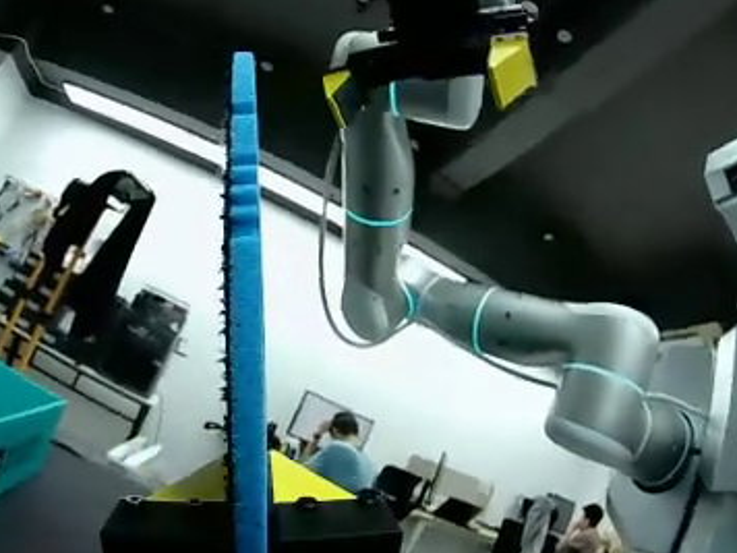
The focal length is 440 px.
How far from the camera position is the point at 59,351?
2224 mm

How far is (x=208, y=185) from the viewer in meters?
3.263

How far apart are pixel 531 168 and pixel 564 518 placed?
3.399 metres

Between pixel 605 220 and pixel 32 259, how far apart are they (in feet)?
14.180

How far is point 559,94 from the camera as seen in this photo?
203.7 centimetres

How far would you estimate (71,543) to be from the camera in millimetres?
384

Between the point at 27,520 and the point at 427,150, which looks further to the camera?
the point at 427,150

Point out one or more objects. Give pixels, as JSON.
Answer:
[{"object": "insole", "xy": [247, 404]}]

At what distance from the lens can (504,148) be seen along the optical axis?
103.13 inches

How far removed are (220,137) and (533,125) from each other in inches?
83.53

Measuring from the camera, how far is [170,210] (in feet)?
10.133

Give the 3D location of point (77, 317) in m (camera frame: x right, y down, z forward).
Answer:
(-1.546, 0.223, 1.967)

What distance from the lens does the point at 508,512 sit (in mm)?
3645

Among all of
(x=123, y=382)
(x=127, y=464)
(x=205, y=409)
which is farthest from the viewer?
(x=205, y=409)

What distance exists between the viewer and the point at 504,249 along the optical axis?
373.7 centimetres

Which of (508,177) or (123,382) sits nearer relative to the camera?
(123,382)

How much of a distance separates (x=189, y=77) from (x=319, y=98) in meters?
1.055

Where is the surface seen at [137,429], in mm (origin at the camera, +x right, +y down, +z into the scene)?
(-1561, 1088, 2601)
